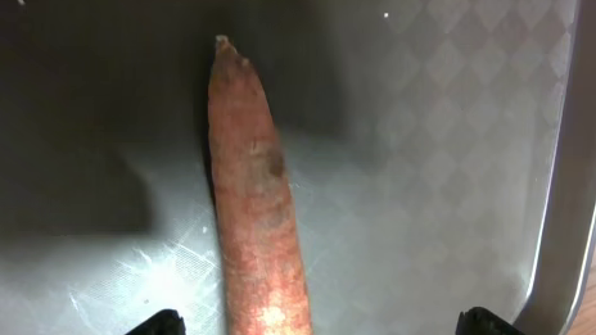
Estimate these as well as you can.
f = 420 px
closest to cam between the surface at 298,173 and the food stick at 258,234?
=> Should be the food stick at 258,234.
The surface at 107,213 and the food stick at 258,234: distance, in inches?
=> approx 1.6 in
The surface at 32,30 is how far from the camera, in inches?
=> 3.7 in, roughly.
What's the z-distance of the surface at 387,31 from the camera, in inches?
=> Looks like 4.8 in.
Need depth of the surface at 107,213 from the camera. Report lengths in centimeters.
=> Roughly 11.1 cm.
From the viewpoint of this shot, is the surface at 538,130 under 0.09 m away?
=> No
